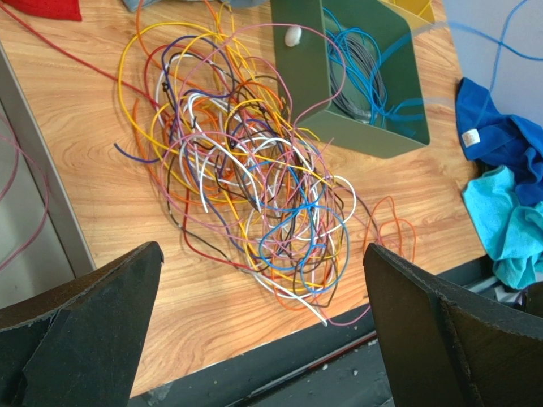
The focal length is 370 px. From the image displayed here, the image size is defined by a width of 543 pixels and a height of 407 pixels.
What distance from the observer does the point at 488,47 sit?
30.29 inches

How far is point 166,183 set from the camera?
0.938ft

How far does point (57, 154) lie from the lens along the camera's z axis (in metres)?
0.240

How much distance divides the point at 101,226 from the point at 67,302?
179 mm

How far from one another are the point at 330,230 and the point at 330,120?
0.373 ft

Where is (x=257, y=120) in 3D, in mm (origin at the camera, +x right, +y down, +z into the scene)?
(-13, -71, 317)

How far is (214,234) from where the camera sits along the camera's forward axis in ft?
0.991

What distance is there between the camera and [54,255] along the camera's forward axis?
0.734ft

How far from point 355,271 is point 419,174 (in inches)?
8.86

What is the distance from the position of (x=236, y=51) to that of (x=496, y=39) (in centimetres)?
66.1

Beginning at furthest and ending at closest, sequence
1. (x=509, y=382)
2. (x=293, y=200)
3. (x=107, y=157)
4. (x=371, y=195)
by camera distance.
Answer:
(x=371, y=195)
(x=293, y=200)
(x=107, y=157)
(x=509, y=382)

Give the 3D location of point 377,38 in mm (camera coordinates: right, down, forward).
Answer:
(149, -233, 520)

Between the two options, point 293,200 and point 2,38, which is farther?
point 293,200

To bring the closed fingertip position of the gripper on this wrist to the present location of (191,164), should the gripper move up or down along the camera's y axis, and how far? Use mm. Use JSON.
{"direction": "up", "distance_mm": 50}

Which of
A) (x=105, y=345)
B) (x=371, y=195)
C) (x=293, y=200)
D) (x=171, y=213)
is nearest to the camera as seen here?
(x=105, y=345)

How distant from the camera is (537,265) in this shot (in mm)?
647

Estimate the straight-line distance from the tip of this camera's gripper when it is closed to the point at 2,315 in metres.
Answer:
0.091

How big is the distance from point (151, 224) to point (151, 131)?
68 millimetres

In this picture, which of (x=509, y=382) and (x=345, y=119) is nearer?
(x=509, y=382)

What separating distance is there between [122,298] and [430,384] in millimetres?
87

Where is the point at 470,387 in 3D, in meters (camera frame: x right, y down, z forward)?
(0.040, 0.037, 0.074)

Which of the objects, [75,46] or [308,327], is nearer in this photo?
[75,46]

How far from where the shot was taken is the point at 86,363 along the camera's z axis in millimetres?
86

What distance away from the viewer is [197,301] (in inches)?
11.03

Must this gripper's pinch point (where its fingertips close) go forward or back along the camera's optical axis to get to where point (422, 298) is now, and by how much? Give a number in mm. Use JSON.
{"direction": "back", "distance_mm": 53}

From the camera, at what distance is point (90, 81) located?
0.868 ft

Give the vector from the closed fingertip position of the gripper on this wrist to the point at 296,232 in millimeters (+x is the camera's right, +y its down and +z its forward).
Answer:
(28, 7, 206)
